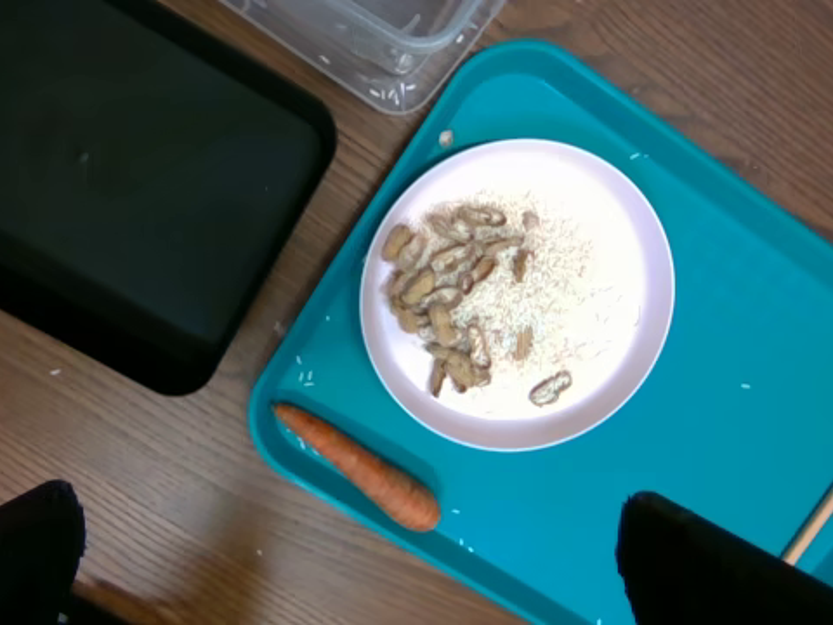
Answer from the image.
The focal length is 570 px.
Prompt: Looking at the gripper, is the carrot off to its left or its right? Tell me briefly.
Response: Should be right.

Prompt: Give the fingertip-relative position of the white plate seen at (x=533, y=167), gripper frame. No need to be exact. Answer in a sentence.
Response: The move is 0.11 m to the right, 0.00 m up and 0.27 m forward.

Prompt: What's the z-distance of the carrot from the camera? No need to be exact. Tell me briefly.
Response: 0.35 m.

